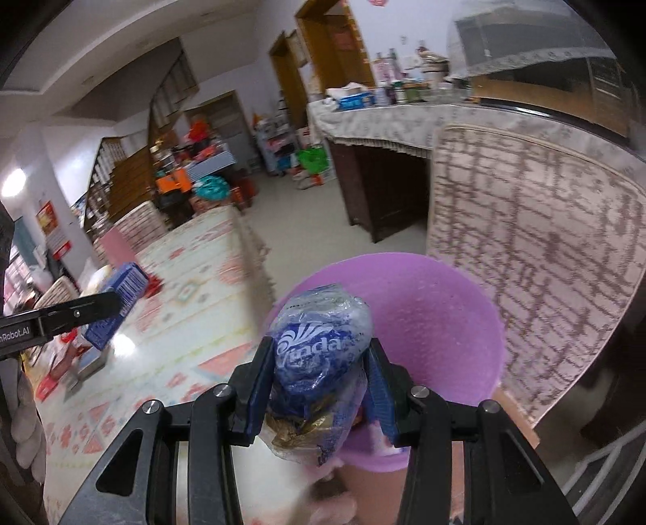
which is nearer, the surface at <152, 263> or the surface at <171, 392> That's the surface at <171, 392>.
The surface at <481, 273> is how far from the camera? Its depth is about 37.2 centimeters.
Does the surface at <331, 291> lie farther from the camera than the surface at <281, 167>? no
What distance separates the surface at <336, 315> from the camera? Approximately 11.7 centimeters.
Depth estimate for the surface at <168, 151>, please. I'd estimate 247.3 centimeters.
